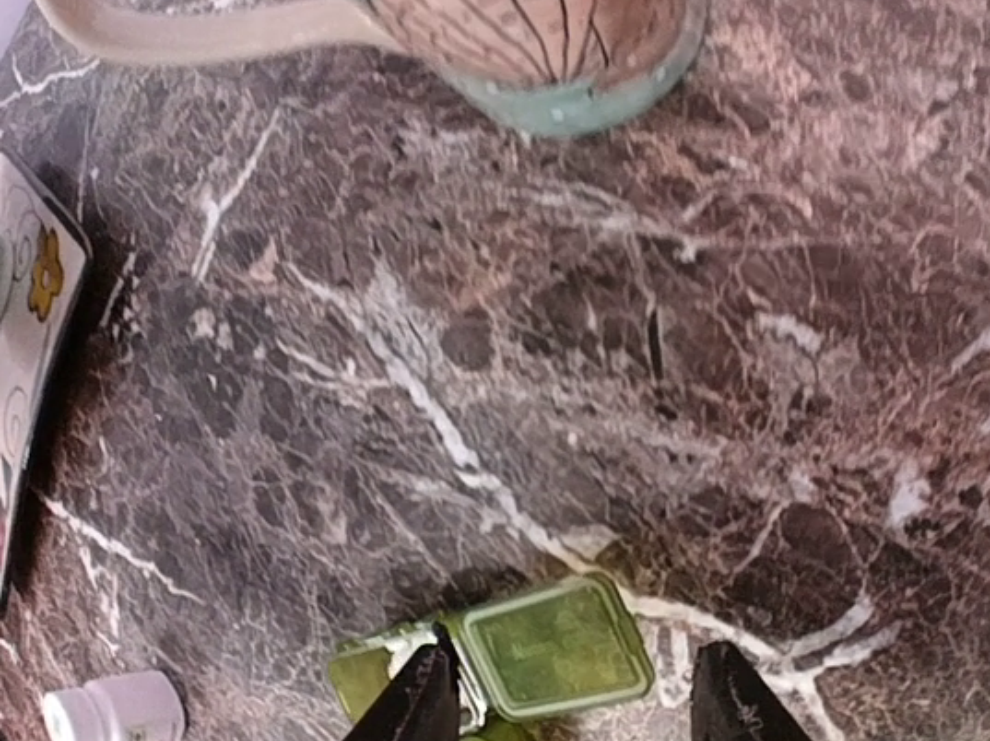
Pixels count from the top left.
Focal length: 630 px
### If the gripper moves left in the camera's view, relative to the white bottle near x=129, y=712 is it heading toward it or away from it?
toward it

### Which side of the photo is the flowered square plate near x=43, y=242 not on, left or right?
right

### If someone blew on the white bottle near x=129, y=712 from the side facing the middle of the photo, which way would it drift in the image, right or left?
left

